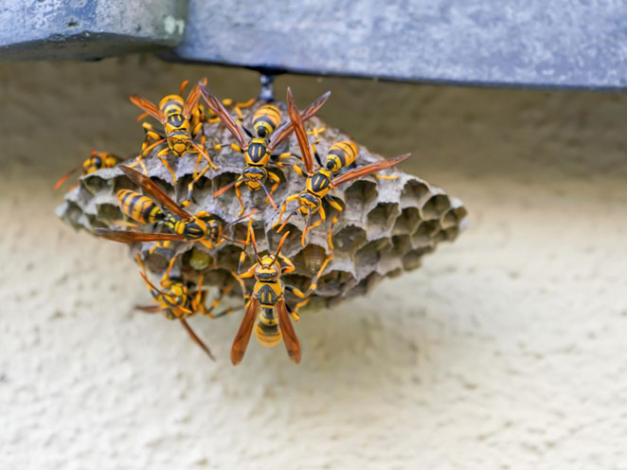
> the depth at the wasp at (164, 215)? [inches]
Around 8.2 inches.
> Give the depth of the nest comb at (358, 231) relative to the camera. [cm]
Approximately 21.1 centimetres.
